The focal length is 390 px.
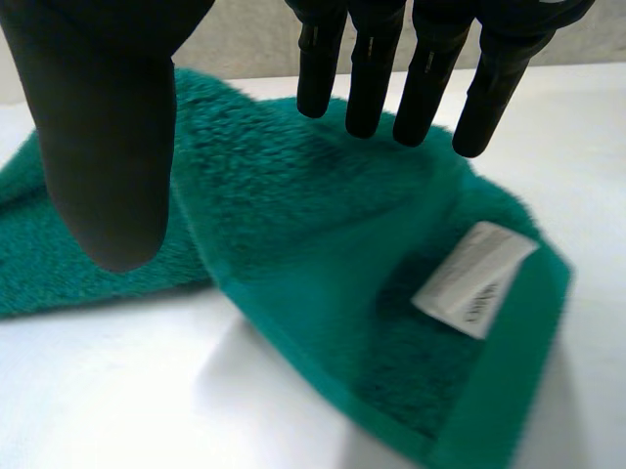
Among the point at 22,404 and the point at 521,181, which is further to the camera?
the point at 521,181

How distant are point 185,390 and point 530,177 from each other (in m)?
0.247

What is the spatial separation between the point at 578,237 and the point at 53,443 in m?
0.280

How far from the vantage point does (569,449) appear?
144 mm

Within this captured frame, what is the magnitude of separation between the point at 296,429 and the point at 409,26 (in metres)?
0.616

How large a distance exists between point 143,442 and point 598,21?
70.6cm

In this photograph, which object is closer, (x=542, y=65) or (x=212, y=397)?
(x=212, y=397)

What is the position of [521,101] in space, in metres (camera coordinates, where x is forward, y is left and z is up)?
(0.400, -0.222, 0.136)

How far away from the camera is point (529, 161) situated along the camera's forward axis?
0.899ft

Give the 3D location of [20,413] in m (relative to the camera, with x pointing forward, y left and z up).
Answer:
(0.182, 0.138, -0.087)

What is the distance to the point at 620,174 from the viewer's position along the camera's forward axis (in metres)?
0.249

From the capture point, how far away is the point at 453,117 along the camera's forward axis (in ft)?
1.306

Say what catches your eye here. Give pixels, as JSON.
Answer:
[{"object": "white label", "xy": [474, 278]}]

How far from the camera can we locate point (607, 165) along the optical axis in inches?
10.20

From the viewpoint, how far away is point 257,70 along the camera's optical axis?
71.4cm

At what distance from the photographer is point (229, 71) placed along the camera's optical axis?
73.2cm

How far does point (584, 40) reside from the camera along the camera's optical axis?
21.37 inches

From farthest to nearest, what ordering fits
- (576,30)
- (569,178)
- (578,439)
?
(576,30) > (569,178) > (578,439)
